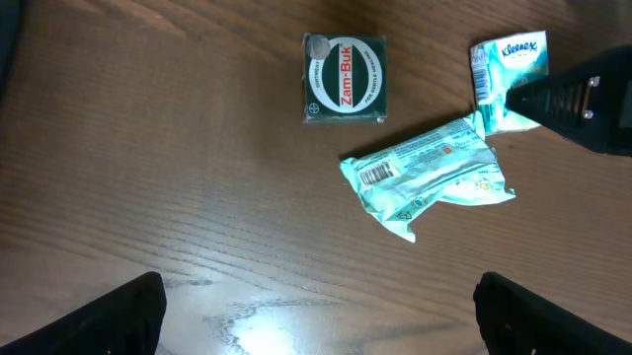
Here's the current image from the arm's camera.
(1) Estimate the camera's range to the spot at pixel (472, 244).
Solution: 28 centimeters
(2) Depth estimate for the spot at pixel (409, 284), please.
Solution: 28 centimeters
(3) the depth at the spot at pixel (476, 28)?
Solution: 28 centimeters
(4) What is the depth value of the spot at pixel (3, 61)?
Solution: 22 centimeters
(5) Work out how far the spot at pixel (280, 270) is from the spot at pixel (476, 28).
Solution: 27 centimeters
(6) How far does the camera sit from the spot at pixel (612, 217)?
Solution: 30 centimeters
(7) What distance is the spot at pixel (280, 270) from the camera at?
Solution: 26 centimeters
